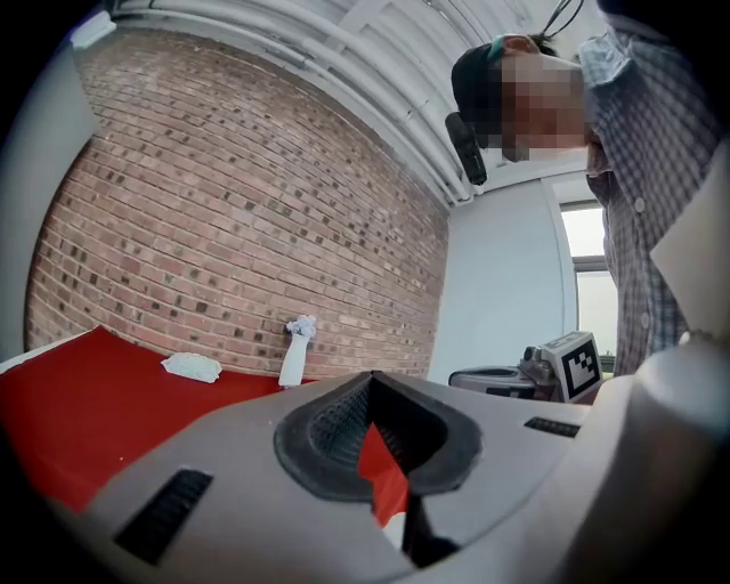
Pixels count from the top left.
| spatial distance the brick wall at column 228, row 229 to the small white vase at column 295, row 353 | 59.2 centimetres |
| farther from lens, the surface at column 438, row 208 or the brick wall at column 228, row 229 | the surface at column 438, row 208 |
| the surface at column 465, row 351 camera distance | 131.5 centimetres |
| the surface at column 483, row 222 depth | 148.5 centimetres |
| excess range of the surface at column 348, row 280 relative to the small white vase at column 295, row 353 | 29.0 centimetres |
